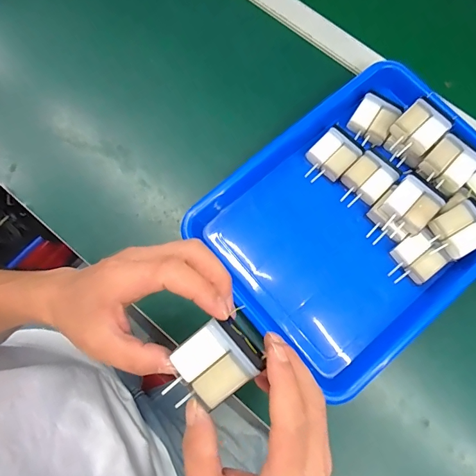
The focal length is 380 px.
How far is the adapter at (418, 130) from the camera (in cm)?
41.0
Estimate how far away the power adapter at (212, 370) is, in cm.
25.9
